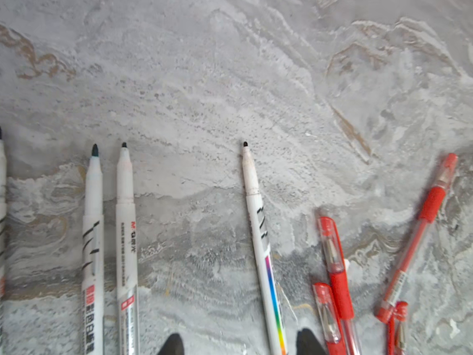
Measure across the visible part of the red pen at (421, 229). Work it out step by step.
True size ≈ 14.6 cm
Opposite edges: (381, 320), (455, 154)
Size in pixels = √((455 − 381)² + (320 − 154)²) = 182 px
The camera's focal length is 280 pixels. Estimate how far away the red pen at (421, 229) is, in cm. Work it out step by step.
Depth = focal length × true size / size in pixels = 280 × 14.6 / 182 = 22.5 cm
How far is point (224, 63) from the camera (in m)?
0.188
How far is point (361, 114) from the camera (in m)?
0.222
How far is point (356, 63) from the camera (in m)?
0.226
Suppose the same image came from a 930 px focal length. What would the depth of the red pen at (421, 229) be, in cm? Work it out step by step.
Depth = focal length × true size / size in pixels = 930 × 14.6 / 182 = 74.6 cm
